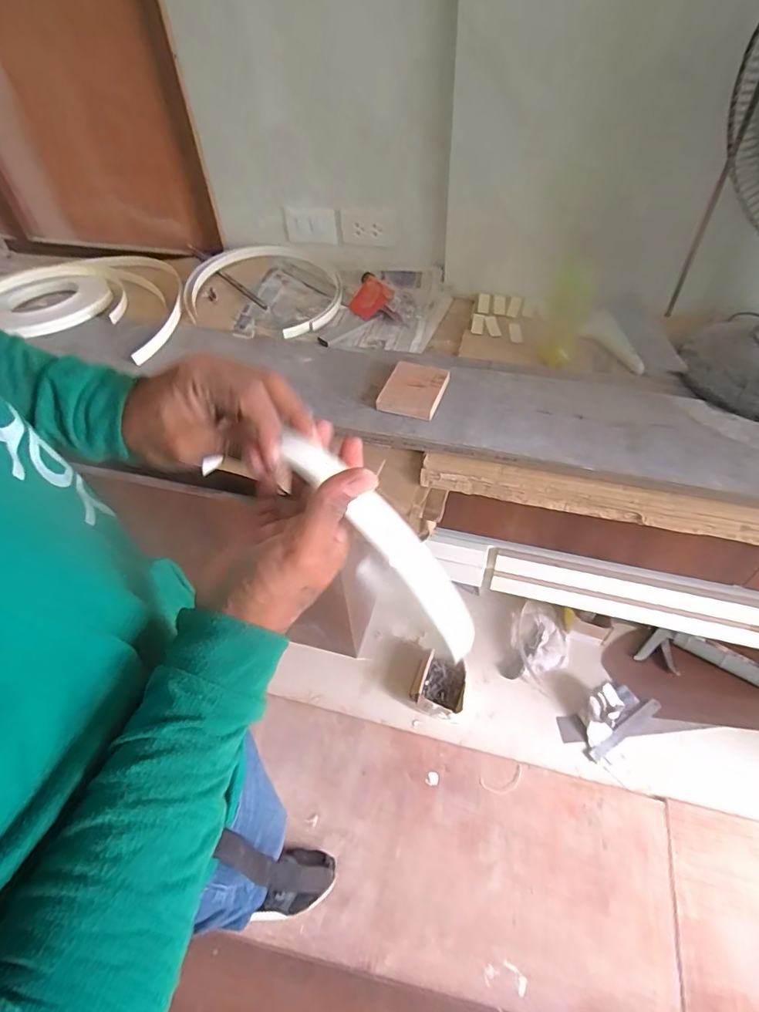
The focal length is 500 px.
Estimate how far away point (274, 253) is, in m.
1.088
